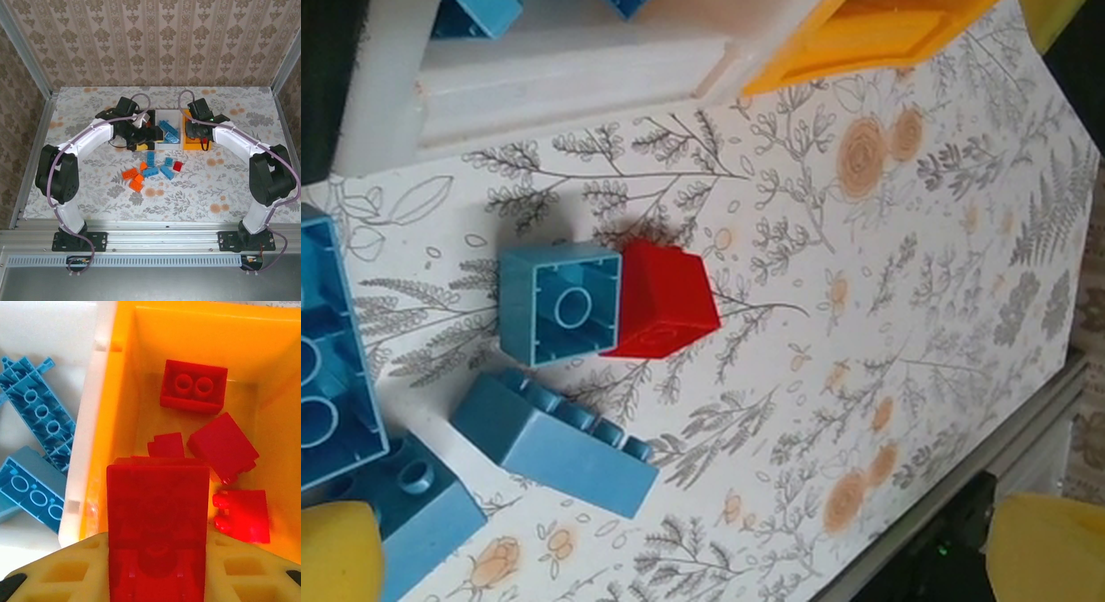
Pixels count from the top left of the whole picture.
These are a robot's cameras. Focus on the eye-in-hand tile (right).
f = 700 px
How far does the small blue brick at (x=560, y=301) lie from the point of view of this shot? 203 millimetres
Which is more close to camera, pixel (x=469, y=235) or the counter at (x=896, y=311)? pixel (x=469, y=235)
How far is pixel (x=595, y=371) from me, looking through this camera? 249 millimetres
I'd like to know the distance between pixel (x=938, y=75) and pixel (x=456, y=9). 290 millimetres
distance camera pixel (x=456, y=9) 137 millimetres
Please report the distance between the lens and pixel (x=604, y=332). 219 millimetres
